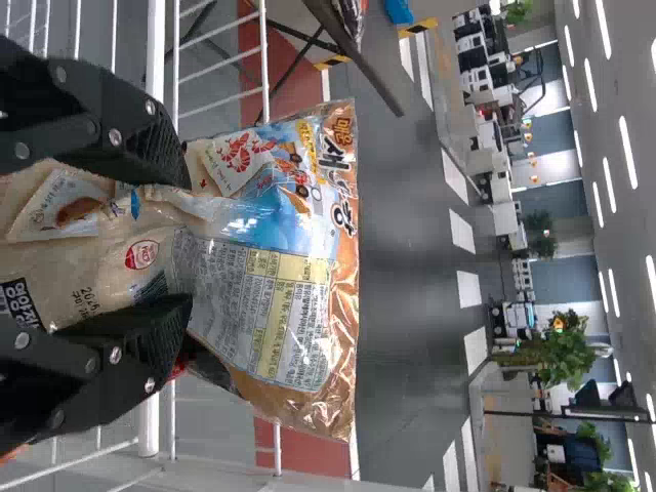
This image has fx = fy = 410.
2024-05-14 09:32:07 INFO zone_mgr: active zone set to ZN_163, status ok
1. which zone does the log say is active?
the log says the active zone is ZN_163.
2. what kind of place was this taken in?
it's a big indoor office-like space with a grey floor and long ceiling lights.
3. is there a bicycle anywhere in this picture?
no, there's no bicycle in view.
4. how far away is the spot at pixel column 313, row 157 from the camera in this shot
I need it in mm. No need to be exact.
179
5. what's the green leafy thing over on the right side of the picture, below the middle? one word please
plant
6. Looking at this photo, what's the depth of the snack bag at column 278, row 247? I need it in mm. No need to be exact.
159
